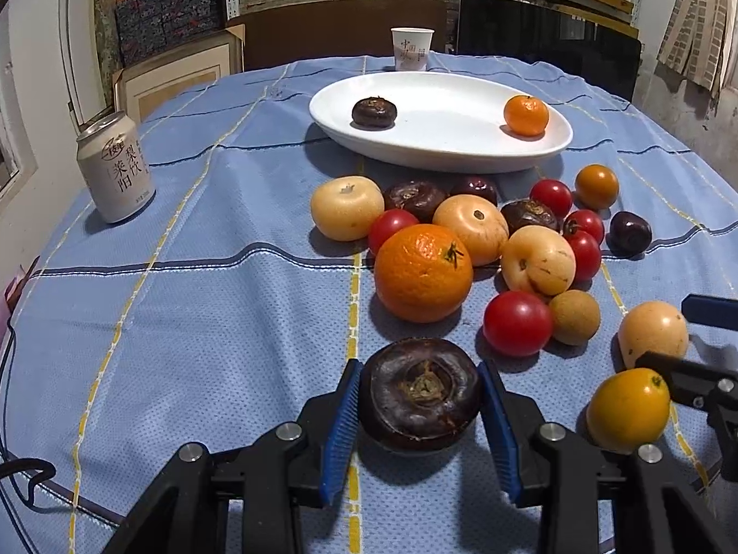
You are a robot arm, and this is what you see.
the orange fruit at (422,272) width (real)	4.4 cm
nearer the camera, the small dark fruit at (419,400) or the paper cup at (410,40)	the small dark fruit
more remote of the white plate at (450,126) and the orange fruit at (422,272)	the white plate
